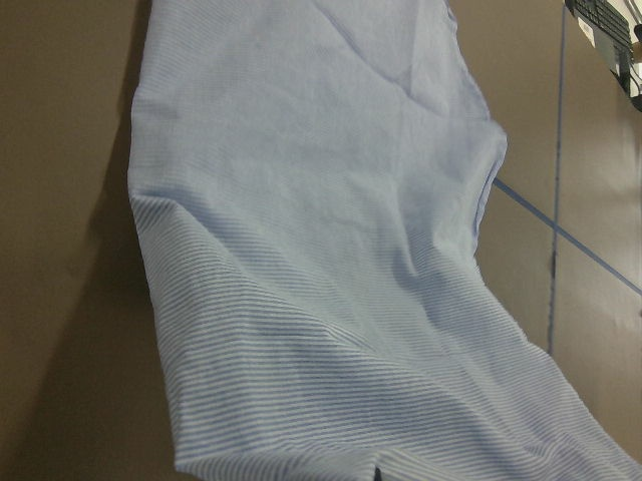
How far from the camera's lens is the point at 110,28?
0.217 metres

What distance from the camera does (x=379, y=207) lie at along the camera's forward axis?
0.291 m
